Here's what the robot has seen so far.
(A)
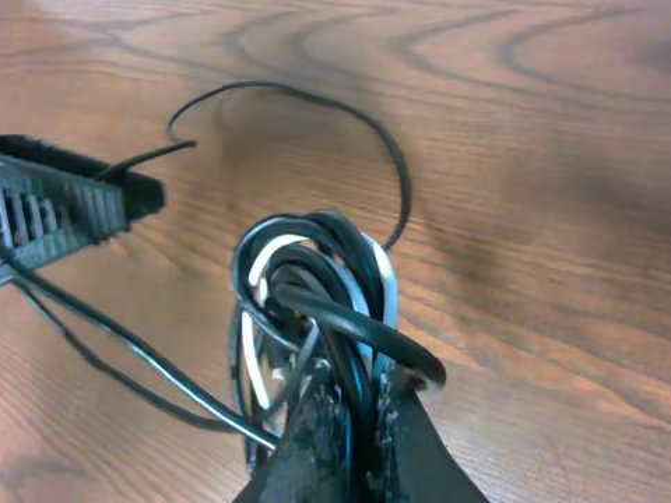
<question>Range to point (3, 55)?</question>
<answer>66.5 cm or so.</answer>
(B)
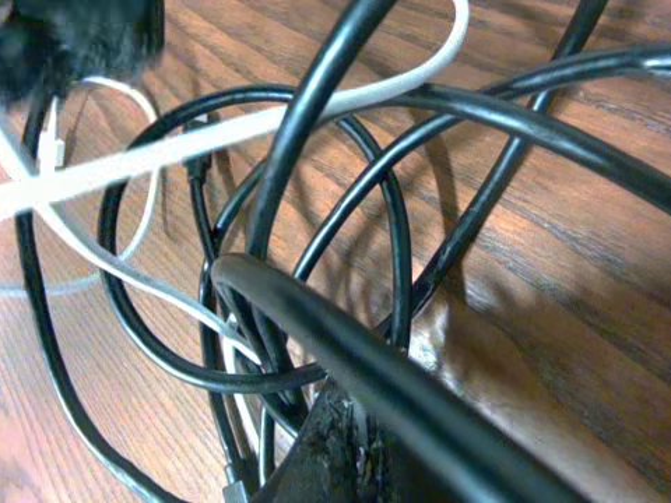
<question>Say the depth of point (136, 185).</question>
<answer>Depth: 20.2 cm.</answer>
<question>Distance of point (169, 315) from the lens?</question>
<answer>Somewhere near 18.2 cm.</answer>
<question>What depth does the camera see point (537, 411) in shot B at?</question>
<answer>9.9 cm or so.</answer>
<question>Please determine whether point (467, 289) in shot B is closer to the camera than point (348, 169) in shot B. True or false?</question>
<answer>True.</answer>
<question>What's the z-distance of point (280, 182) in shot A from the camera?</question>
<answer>About 40.0 cm.</answer>
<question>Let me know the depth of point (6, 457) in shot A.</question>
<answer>Point (6, 457) in shot A sits about 42.2 cm away.</answer>
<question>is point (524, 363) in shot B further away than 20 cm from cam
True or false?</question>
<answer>False.</answer>
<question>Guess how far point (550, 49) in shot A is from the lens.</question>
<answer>Looks like 34.1 cm.</answer>
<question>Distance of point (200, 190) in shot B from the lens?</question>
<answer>16.7 cm from the camera.</answer>
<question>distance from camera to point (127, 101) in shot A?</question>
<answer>Estimated at 51.9 cm.</answer>
